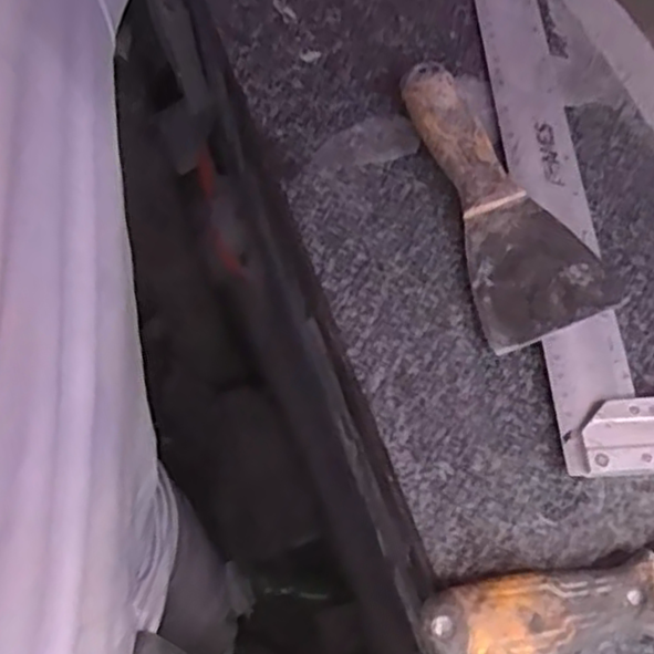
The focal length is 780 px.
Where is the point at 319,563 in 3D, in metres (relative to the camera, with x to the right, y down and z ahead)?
(-0.014, 0.434, 1.452)

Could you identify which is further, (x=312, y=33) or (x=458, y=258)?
(x=312, y=33)

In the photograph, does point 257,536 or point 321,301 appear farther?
point 257,536

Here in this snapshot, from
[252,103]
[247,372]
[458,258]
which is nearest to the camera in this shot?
[458,258]

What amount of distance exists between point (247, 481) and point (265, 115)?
112.5 centimetres

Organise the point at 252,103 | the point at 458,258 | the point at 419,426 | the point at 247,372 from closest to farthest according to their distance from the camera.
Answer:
1. the point at 419,426
2. the point at 458,258
3. the point at 252,103
4. the point at 247,372

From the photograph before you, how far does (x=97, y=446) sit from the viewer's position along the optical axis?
350 mm

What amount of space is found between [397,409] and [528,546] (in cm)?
8.5

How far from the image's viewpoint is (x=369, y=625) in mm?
1408

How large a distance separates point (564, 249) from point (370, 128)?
0.14 meters

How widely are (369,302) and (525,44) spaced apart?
0.21m

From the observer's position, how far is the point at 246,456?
1.50m

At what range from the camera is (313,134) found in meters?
0.46

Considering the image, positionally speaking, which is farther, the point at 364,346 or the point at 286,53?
the point at 286,53

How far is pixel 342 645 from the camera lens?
1406mm

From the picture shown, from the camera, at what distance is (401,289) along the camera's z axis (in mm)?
410

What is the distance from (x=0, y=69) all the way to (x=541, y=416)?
0.28 meters

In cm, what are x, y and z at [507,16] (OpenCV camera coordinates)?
(11.5, -19.8, 49.1)

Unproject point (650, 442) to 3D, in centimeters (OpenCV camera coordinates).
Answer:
(14.8, 5.3, 35.9)

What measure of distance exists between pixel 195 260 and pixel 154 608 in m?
0.90

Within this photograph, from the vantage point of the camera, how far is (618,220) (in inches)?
16.81

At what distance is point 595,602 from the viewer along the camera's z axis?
32.6 cm

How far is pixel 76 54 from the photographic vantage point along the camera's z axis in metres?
0.27
